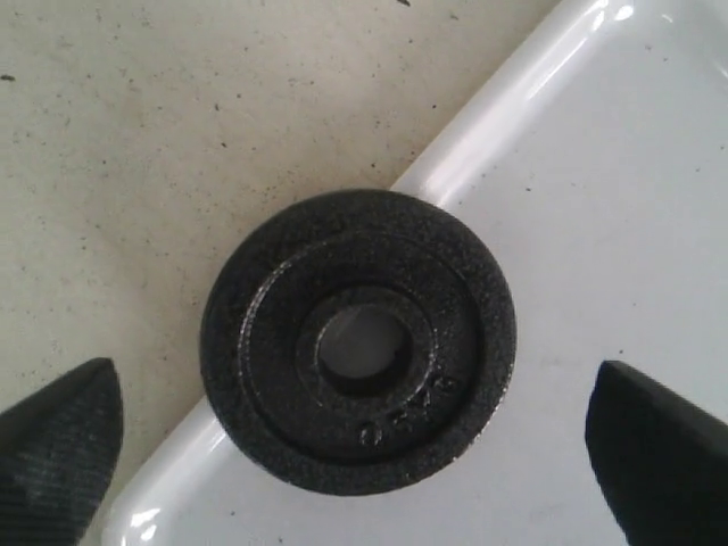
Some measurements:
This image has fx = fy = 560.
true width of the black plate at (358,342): 3.5 in.
